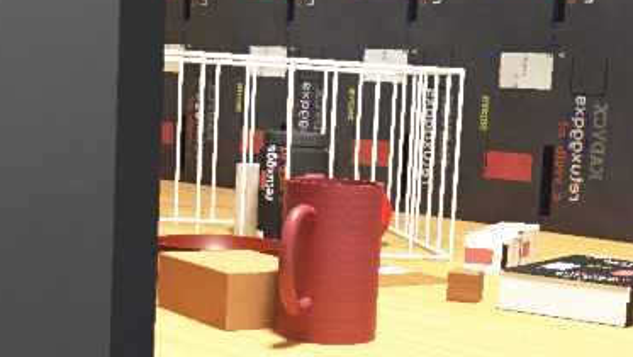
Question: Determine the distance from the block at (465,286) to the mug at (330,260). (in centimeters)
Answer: 25.2

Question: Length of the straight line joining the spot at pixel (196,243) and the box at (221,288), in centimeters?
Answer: 27.9

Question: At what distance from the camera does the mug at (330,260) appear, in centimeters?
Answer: 87.3

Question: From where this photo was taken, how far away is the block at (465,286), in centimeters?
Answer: 109.1

